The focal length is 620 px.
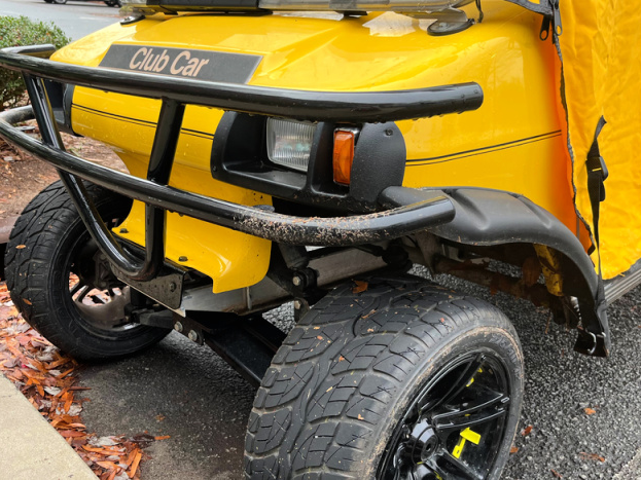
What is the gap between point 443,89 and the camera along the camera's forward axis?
1.53m

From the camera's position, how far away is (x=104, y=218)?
9.38 feet

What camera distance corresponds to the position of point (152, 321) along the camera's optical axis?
2.79 metres

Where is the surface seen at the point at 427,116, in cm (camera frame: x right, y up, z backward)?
(26, 30, -152)

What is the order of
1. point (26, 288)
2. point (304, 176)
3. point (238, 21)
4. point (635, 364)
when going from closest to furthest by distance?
point (304, 176)
point (238, 21)
point (26, 288)
point (635, 364)

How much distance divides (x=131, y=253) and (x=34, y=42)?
12.9 ft

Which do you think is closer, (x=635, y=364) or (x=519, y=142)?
(x=519, y=142)

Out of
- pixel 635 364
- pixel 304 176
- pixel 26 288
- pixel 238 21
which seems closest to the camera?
pixel 304 176

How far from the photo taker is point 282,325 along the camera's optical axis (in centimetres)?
366

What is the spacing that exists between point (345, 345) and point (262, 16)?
125cm

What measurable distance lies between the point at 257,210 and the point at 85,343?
1.77m

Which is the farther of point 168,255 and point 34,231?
point 34,231

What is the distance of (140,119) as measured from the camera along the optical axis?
84.9 inches

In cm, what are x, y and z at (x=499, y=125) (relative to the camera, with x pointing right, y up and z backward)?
(55, 35, -192)

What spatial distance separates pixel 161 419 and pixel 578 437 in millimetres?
1837

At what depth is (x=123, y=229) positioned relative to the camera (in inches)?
101

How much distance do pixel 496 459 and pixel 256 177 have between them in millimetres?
1299

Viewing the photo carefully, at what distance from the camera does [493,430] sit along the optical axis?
7.12 ft

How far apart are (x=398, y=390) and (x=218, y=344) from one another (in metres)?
1.01

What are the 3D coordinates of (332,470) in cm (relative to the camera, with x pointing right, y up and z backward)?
(3, -61, -163)

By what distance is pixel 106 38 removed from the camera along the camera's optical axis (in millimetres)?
2569

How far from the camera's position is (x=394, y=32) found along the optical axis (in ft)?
6.37

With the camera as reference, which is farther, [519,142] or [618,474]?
[618,474]
